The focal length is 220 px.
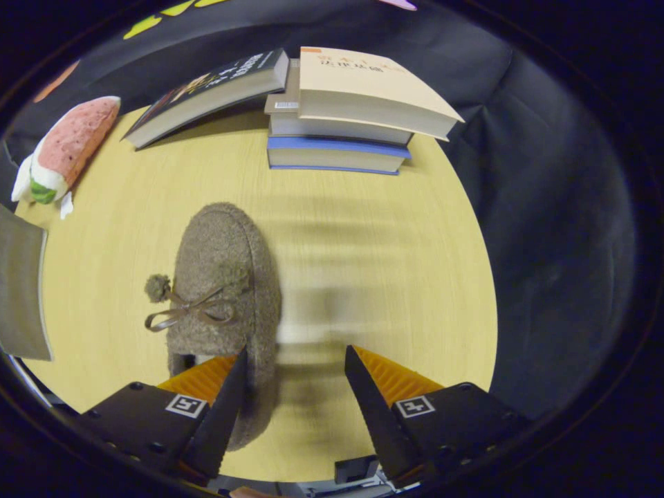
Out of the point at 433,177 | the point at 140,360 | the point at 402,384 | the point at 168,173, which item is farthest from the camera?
the point at 433,177

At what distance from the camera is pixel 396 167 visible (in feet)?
0.85

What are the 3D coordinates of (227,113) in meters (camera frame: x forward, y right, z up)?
(0.274, -0.165, 0.263)

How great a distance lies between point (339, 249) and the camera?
21.6 cm

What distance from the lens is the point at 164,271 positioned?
0.18 meters

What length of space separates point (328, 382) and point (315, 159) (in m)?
0.26

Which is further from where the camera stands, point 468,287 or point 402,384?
point 468,287

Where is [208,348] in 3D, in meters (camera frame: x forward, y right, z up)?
(0.109, -0.074, -0.071)

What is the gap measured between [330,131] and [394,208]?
0.400 ft

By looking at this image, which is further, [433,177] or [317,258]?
[433,177]

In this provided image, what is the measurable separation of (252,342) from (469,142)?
76.5 cm

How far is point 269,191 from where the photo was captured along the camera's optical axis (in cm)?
23.0

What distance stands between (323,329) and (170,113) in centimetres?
34.4

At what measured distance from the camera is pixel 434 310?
0.21 m

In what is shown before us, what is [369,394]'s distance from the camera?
3.34 inches

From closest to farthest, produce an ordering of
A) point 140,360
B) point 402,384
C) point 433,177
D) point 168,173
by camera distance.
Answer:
point 402,384 → point 140,360 → point 168,173 → point 433,177

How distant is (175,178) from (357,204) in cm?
23.0

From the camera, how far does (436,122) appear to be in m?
0.17

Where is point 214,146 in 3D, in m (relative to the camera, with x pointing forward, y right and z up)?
(0.245, -0.157, 0.164)

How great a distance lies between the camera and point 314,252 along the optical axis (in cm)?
21.0

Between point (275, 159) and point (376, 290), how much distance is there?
0.638ft

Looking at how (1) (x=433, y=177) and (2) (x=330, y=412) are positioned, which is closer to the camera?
(2) (x=330, y=412)

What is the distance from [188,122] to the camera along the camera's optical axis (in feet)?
0.66
